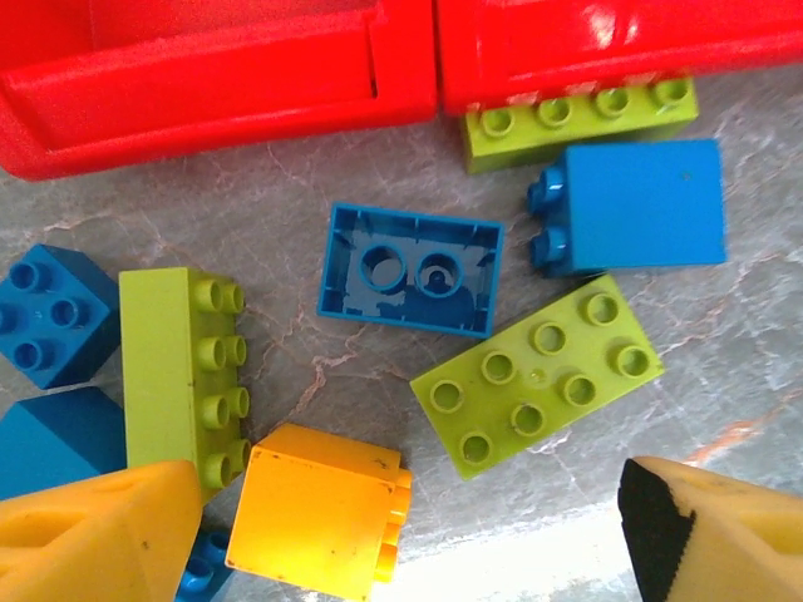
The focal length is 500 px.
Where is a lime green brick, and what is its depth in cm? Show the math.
Position in the image: (581, 351)
Opposite edges: (437, 432), (638, 321)
Size in pixels = √((638 − 437)² + (432 − 321)²) = 230 px
True size ≈ 6.3 cm
Depth = focal length × true size / size in pixels = 500 × 6.3 / 230 = 13.7 cm
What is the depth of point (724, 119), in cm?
15.4
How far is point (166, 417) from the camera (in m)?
0.128
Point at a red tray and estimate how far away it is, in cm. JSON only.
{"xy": [113, 82], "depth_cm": 11.9}
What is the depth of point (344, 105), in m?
0.126
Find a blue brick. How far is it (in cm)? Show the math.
Position in the image: (414, 270)
Opposite edges: (326, 257), (497, 281)
Size in pixels = √((497 − 326)² + (281 − 257)²) = 173 px
True size ≈ 4.7 cm
Depth = focal length × true size / size in pixels = 500 × 4.7 / 173 = 13.6 cm
